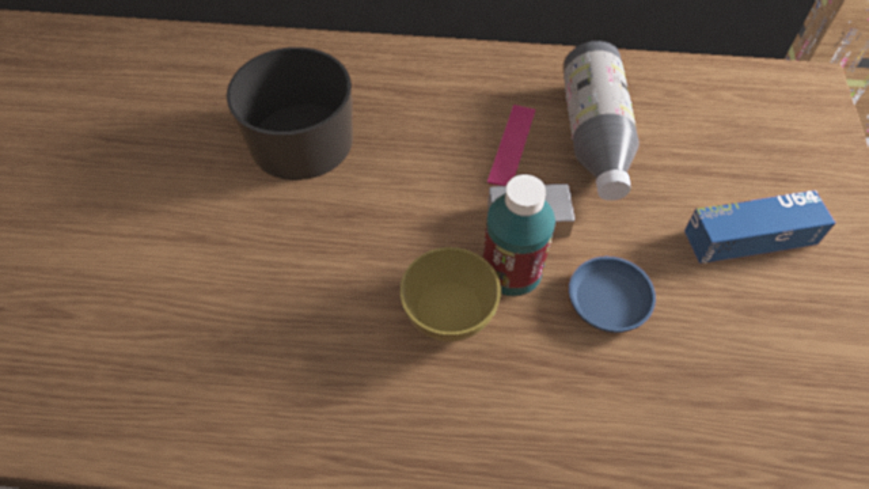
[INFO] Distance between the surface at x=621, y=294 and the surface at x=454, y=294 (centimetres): 15 centimeters
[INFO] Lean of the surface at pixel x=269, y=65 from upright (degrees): 4°
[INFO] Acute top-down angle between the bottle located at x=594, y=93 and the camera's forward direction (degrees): 0°
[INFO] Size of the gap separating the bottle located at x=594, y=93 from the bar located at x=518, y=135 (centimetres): 4 centimeters
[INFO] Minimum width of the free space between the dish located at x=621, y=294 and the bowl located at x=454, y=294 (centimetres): 7 centimeters
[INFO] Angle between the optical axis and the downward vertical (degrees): 34°
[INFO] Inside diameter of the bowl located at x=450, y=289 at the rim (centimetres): 8 centimeters
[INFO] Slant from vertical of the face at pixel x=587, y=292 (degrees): 90°
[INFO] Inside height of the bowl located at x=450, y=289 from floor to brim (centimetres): 4 centimeters
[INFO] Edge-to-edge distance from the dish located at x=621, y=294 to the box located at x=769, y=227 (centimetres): 6 centimeters
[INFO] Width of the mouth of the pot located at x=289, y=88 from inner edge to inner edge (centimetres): 11 centimeters
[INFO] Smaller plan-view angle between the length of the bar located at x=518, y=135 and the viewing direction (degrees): 17°
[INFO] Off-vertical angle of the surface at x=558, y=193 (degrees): 90°
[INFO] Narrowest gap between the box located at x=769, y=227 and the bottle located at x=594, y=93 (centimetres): 6 centimeters
